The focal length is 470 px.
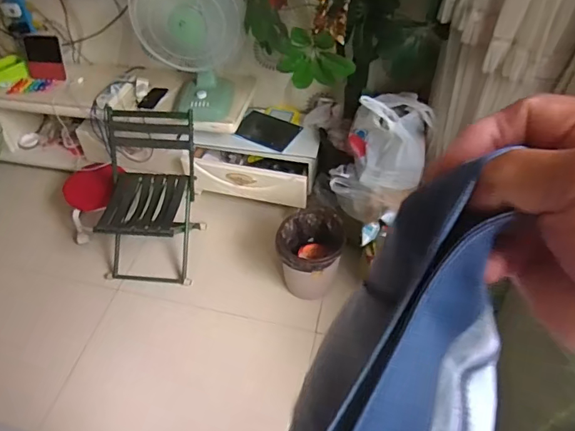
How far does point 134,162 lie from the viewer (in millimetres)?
2072

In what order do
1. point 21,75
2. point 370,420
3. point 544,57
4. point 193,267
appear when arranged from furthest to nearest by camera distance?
point 21,75
point 193,267
point 544,57
point 370,420

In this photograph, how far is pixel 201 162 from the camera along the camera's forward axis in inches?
81.44

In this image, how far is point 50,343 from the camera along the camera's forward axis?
1.710m

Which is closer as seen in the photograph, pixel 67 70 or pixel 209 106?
pixel 209 106

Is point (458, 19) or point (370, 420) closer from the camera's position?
point (370, 420)

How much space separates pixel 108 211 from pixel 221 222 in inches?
19.74

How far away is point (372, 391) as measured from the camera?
0.222 meters

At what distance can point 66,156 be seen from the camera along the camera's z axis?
2.508 m

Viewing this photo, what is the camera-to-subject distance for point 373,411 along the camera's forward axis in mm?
226

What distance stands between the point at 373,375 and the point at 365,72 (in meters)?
1.766

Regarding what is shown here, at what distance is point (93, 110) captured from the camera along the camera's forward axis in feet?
6.576

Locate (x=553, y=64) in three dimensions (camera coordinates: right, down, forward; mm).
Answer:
(738, -424, 1375)

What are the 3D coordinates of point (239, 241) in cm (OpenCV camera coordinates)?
(-21.1, 11.1, 201.6)

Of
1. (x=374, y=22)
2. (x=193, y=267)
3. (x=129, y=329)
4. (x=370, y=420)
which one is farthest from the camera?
(x=193, y=267)

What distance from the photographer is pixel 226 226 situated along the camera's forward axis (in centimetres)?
206.1

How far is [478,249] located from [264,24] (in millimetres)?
1558

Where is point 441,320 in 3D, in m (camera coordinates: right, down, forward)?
(0.071, 0.049, 0.225)

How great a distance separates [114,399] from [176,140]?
111.6 cm

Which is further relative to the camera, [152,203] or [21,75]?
[21,75]

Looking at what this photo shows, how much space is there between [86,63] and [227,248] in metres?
1.240

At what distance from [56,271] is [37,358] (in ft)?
1.409

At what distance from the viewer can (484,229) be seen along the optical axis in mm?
208
